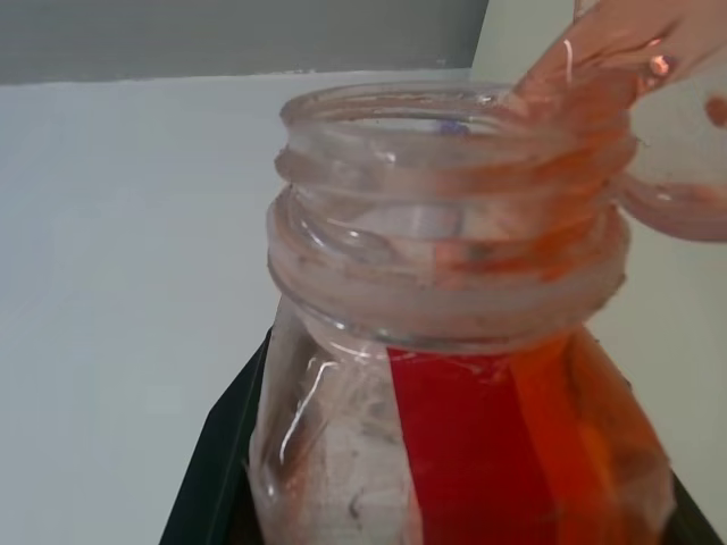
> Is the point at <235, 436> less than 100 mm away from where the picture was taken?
Yes.
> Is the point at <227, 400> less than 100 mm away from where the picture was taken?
Yes.
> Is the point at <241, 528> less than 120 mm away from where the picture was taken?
Yes.
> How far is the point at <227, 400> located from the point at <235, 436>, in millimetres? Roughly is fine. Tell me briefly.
Between the point at <227, 400> and the point at <235, 436>, the distance is 8 mm.
